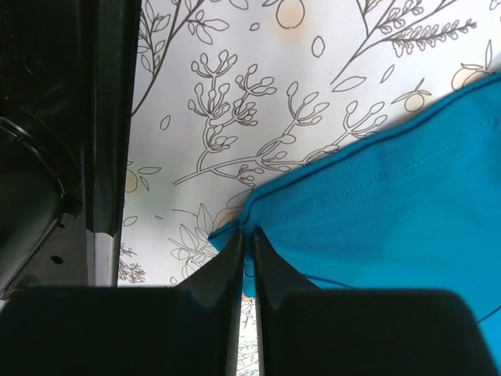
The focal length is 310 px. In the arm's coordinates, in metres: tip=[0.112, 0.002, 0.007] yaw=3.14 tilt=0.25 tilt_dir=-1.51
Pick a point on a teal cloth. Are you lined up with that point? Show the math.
Teal cloth: at (399, 211)
Going straight down, the gripper lands at: (247, 229)
Offset right in the image: about 0.069 m
Offset up in the image: about 0.014 m
Image right, in the arm's axes = (cos(yaw), sin(yaw)) = (cos(3.14), sin(3.14)) = (-1.000, 0.002)
Image up, in the arm's axes = (-sin(yaw), cos(yaw)) = (-0.002, -1.000)
Move = offset right * image right + offset up * image up = 0.069 * (-1.000, 0.002) + 0.014 * (-0.002, -1.000) = (-0.069, -0.014) m
Goal = tip + move = (0.112, 0.002) + (-0.069, -0.014) = (0.043, -0.012) m
Distance to move = sqrt((-0.069)^2 + (-0.014)^2) = 0.070 m
Lined up (within 0.02 m)? 0.070 >= 0.02, so no
